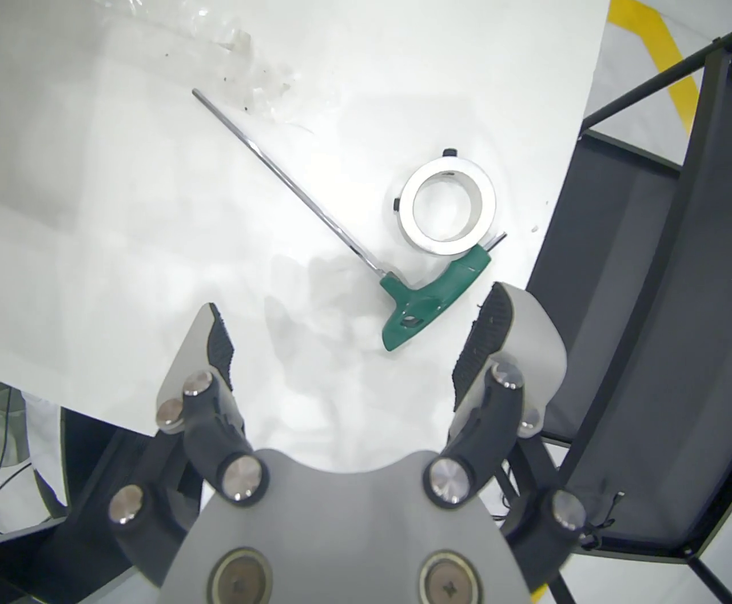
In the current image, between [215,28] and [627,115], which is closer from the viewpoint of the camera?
[215,28]

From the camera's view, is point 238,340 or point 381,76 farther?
point 238,340

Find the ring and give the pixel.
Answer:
(444, 242)

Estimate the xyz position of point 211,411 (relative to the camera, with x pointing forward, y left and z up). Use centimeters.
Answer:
(7.2, 3.9, -3.2)

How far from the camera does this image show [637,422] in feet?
1.21

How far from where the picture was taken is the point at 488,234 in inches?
6.13

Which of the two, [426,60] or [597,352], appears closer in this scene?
[426,60]

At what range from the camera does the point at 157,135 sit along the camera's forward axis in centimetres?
15.6

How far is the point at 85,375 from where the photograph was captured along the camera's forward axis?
194 mm

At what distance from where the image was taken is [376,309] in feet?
0.56

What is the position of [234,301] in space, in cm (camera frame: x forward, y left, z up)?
(17.6, 7.9, -0.7)

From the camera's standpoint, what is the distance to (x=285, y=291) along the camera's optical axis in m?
0.17

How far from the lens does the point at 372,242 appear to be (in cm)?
16.3

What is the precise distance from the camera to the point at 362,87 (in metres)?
0.14

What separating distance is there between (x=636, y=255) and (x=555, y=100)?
0.80 metres

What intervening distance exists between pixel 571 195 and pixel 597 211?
3.13 inches

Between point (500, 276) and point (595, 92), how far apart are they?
35.10 inches

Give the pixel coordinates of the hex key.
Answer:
[426, 303]

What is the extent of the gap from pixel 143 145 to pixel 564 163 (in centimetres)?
24.6
